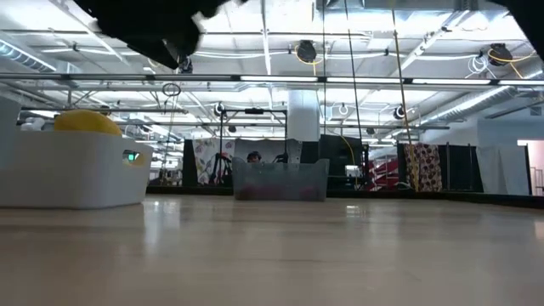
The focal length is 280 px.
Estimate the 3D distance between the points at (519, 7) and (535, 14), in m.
0.020
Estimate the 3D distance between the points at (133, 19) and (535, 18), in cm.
47.1
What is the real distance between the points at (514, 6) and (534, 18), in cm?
2.8
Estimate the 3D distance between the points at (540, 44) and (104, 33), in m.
0.511
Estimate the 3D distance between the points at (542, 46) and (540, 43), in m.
0.005
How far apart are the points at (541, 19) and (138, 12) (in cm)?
46.9
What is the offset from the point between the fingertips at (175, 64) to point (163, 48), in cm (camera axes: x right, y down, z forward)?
-0.6, -1.2, -2.8
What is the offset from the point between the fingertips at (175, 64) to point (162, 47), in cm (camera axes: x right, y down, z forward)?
-0.7, -1.3, -2.9
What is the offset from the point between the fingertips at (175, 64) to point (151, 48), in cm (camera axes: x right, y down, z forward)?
-1.9, -0.9, -3.2
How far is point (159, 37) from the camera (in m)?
0.261
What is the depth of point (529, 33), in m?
0.365
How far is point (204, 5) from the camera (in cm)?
26.0
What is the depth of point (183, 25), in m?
0.306
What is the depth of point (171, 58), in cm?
36.7
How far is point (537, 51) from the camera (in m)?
0.370
